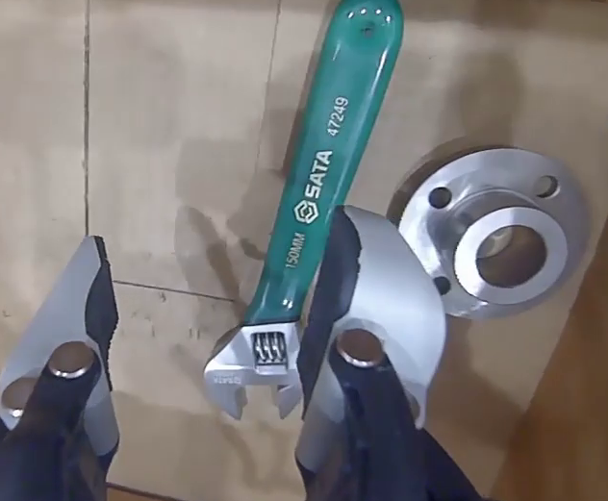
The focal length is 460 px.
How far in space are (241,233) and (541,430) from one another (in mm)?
125

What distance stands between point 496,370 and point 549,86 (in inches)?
3.83

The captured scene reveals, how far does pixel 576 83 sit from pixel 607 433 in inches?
3.99

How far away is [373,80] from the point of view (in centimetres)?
13.3

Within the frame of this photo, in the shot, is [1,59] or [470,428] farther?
[470,428]

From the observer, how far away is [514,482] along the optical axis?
0.182 metres

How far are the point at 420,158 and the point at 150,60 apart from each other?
9.3cm

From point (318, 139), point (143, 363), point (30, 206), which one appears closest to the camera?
point (318, 139)

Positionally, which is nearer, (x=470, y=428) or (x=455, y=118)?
(x=455, y=118)

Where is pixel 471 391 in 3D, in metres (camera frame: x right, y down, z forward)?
(0.061, 0.052, 0.181)

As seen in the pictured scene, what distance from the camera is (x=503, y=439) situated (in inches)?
7.37

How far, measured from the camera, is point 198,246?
0.165 metres

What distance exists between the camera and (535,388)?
0.179m

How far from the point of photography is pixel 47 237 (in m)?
0.165

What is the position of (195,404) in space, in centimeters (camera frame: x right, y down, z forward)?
(-4.7, 6.5, 18.9)

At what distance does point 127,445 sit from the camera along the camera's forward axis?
19.8cm

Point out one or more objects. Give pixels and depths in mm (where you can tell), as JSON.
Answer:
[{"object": "green-handled wrench", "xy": [329, 163], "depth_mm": 141}, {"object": "metal flange", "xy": [494, 242]}]

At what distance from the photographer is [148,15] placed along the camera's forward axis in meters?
0.139
